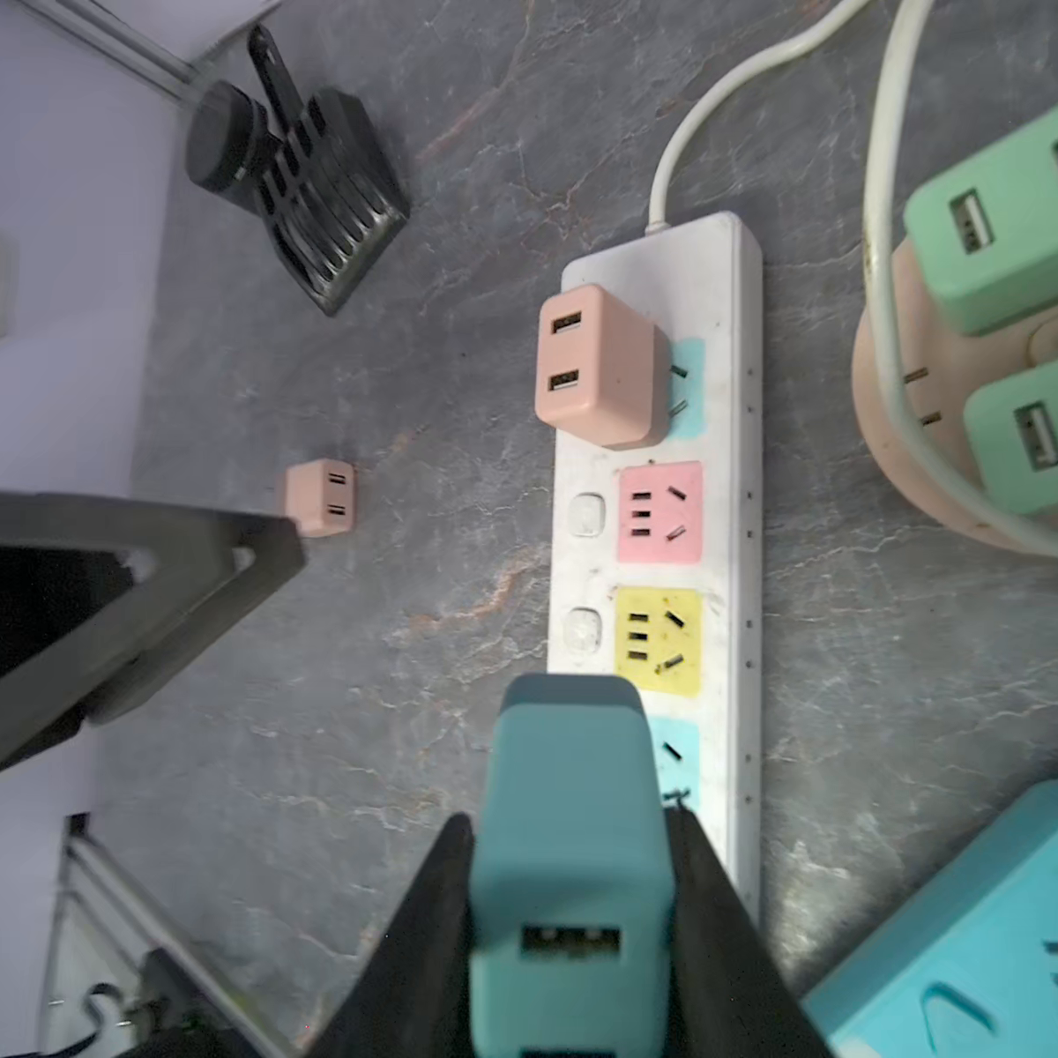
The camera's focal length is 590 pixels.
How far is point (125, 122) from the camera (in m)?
0.563
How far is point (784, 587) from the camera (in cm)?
22.0
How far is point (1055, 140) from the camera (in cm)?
11.9
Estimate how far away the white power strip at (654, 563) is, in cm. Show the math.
Real span ≈ 8.0 cm
Opposite edges: (551, 563), (760, 564)
Span in the image = √((760 - 551)² + (564 - 563)²) = 209 px
Depth = focal length × real span / span in the image = 590 × 8.0 / 209 = 22.6 cm
